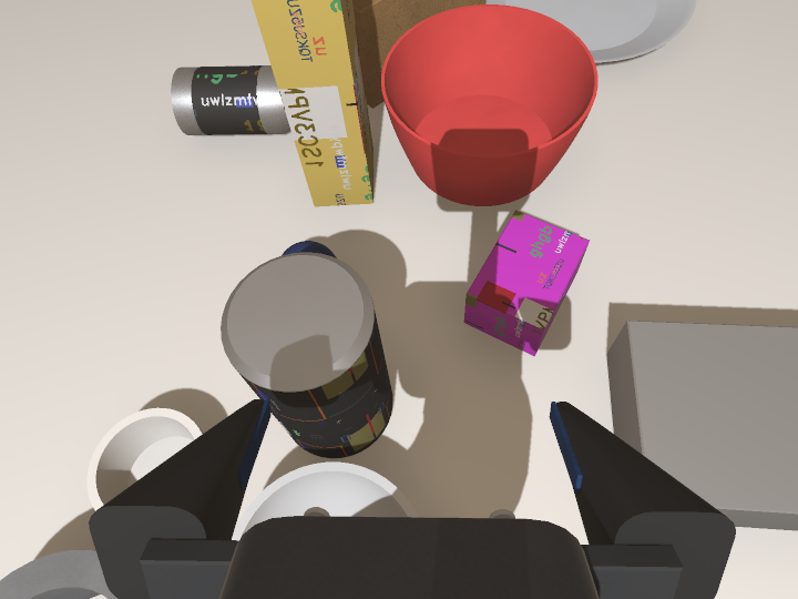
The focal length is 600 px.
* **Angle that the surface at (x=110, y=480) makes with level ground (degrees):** 84°
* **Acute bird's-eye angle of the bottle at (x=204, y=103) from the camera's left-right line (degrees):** 2°
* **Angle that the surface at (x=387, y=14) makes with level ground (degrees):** 90°
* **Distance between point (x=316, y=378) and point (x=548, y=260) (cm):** 17.4 cm
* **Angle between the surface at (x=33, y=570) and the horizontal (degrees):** 0°
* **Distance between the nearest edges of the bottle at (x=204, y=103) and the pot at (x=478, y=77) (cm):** 5.4 cm
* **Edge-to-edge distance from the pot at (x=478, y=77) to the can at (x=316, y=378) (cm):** 11.7 cm
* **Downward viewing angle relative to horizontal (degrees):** 62°
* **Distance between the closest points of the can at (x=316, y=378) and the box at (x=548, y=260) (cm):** 6.0 cm
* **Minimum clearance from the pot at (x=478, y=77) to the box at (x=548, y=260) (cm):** 2.2 cm
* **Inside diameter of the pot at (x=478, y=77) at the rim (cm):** 13.4 cm
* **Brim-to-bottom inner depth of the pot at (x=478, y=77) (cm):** 6.6 cm
